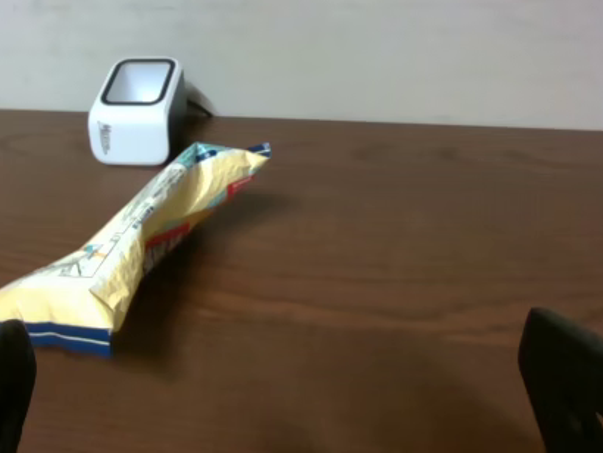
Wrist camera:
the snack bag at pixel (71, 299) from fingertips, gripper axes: 4.6 in to the left, 4.1 in down, 6.0 in forward
